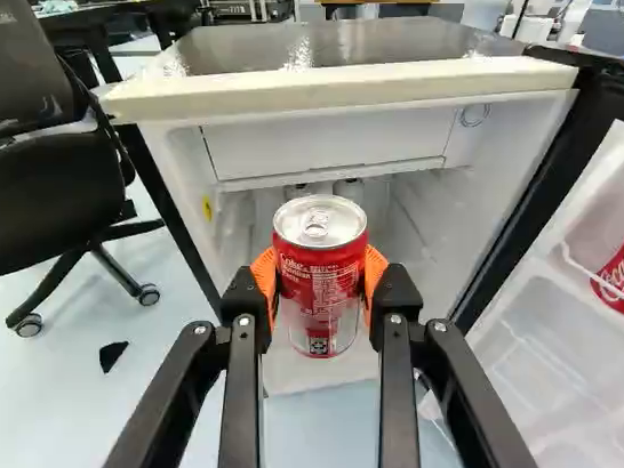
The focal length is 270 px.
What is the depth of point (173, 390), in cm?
9.7
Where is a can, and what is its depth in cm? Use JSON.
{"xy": [321, 235], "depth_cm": 15.7}
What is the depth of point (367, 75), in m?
0.240
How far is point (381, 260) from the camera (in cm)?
17.5
